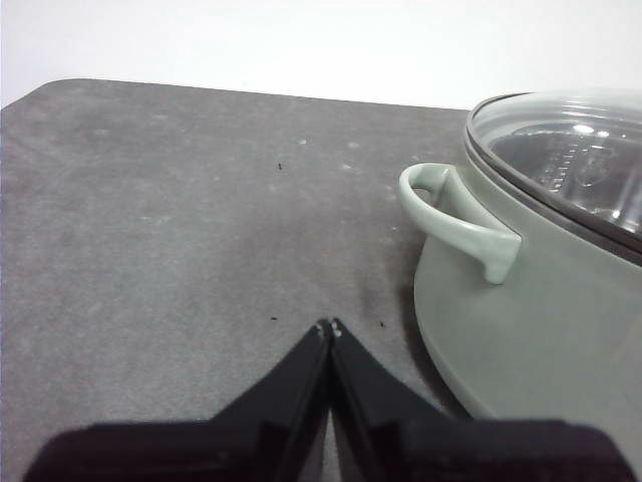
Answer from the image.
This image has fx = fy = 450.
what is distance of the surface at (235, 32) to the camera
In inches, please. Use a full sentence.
The distance from the camera to the surface at (235, 32) is 27 inches.
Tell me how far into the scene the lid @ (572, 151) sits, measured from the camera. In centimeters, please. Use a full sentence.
The z-distance from the camera to the lid @ (572, 151) is 33 centimeters.
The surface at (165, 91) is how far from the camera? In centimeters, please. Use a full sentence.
The camera sees the surface at (165, 91) at a depth of 69 centimeters.
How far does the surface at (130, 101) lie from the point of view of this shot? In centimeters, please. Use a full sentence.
The camera is separated from the surface at (130, 101) by 64 centimeters.
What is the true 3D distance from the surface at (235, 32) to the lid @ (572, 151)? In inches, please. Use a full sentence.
The distance separating the surface at (235, 32) and the lid @ (572, 151) is roughly 21 inches.
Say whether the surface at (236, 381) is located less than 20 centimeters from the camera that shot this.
no
